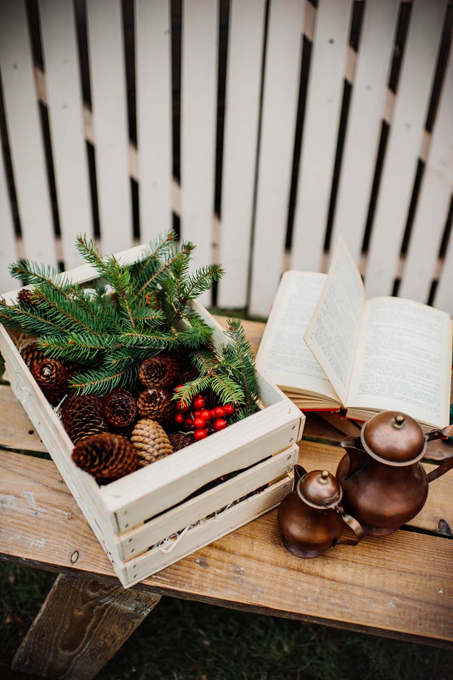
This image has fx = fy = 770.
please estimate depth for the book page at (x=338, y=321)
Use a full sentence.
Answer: Looking through the camera, the book page at (x=338, y=321) is about 104.0 centimeters away.
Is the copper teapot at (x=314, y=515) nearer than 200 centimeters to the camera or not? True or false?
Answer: True.
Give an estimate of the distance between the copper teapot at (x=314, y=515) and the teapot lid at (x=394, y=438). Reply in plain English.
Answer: Straight-line distance, the copper teapot at (x=314, y=515) to the teapot lid at (x=394, y=438): 12.6 centimeters.
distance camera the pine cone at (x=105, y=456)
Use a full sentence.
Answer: The pine cone at (x=105, y=456) appears at a camera distance of 81.1 centimeters.
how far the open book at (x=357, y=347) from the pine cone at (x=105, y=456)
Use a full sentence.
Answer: Measured point to point, the open book at (x=357, y=347) and the pine cone at (x=105, y=456) are 45.0 centimeters apart.
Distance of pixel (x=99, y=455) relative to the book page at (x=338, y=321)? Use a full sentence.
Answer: The straight-line distance between the book page at (x=338, y=321) and pixel (x=99, y=455) is 39.4 centimeters.
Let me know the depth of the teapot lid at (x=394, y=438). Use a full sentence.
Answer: From where the picture was taken, the teapot lid at (x=394, y=438) is about 84.3 centimeters away.
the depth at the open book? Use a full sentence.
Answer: Along the camera's viewing axis, the open book is 111.2 centimeters out.
